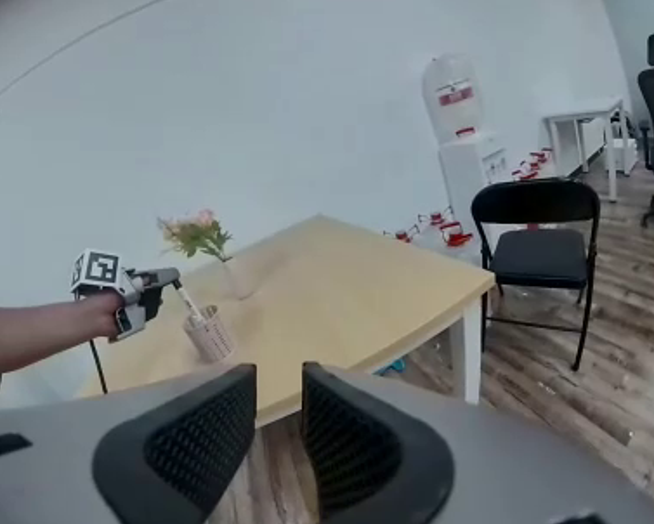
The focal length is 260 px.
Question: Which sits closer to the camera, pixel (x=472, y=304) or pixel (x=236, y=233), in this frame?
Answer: pixel (x=472, y=304)

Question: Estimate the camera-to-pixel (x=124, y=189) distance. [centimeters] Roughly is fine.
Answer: about 97 cm

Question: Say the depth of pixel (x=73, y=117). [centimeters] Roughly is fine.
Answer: about 78 cm

